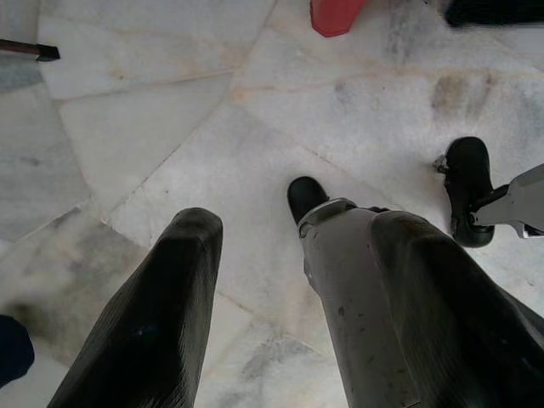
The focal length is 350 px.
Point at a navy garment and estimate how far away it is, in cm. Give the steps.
Pixel: (15, 344)
Endpoints: (17, 321), (17, 378)
Apparent size = 378 − 321 = 57 px
Physical size ≈ 10.2 cm
Depth = focal length × physical size / apparent size = 350 × 10.2 / 57 = 62.6 cm
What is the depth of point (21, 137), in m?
0.633
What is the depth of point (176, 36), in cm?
60.3
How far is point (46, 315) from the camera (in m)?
0.672
